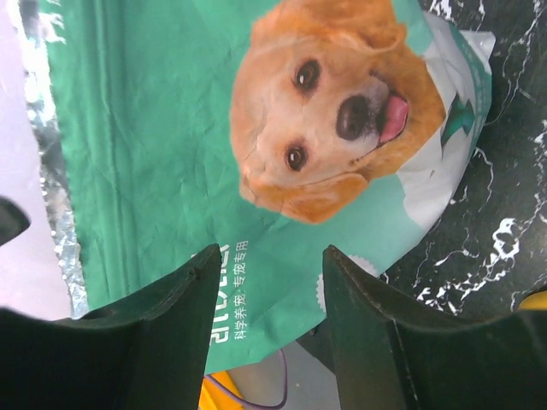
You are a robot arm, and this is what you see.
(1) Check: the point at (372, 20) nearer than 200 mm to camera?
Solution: Yes.
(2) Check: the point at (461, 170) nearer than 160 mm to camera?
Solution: No.
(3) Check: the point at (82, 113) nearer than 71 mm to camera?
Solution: No.
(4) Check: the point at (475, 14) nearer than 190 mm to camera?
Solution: No.
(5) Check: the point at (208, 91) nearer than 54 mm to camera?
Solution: No.
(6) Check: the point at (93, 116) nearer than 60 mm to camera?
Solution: No.
